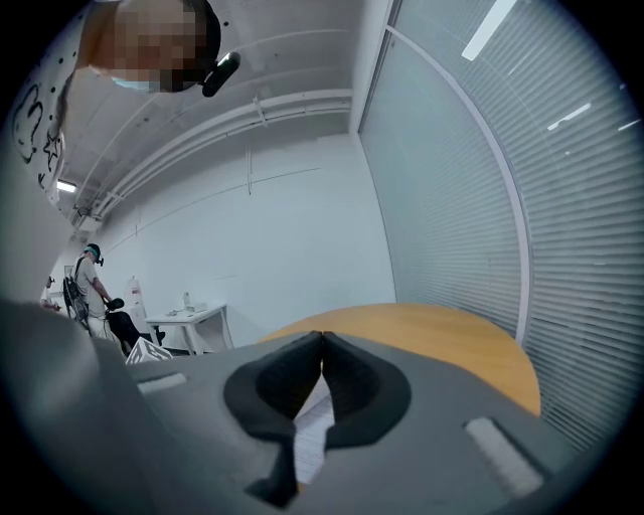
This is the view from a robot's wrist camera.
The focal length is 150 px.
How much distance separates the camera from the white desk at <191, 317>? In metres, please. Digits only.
1.17
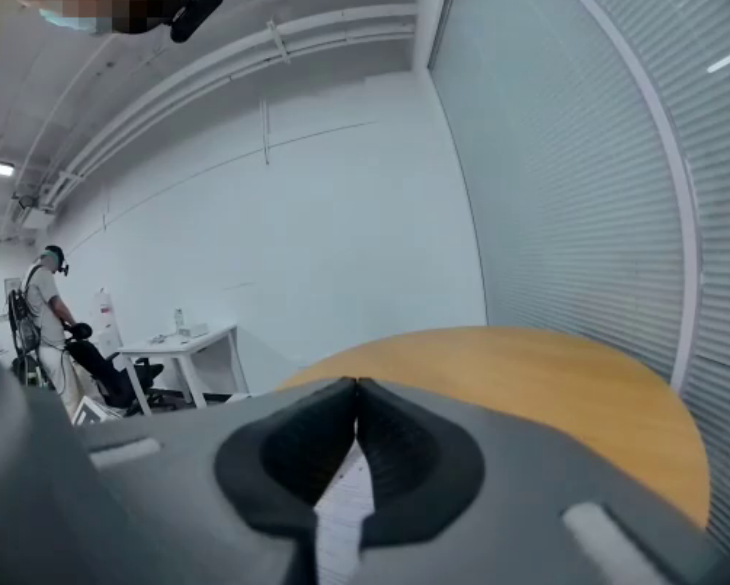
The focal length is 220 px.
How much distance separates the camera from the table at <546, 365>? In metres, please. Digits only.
0.49
